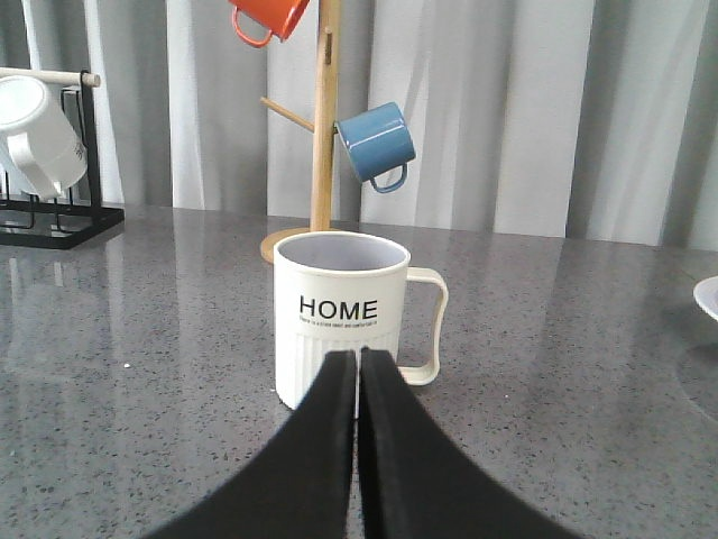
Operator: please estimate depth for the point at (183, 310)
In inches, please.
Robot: Roughly 18.3 inches.
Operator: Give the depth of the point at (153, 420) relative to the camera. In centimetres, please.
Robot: 32.3 centimetres from the camera.
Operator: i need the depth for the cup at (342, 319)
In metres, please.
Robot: 0.306 metres, roughly.
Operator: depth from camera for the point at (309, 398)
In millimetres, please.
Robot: Roughly 91 millimetres.
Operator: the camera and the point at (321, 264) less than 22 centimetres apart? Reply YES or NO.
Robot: NO
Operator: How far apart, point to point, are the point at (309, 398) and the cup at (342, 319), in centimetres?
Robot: It's about 21.6 centimetres.
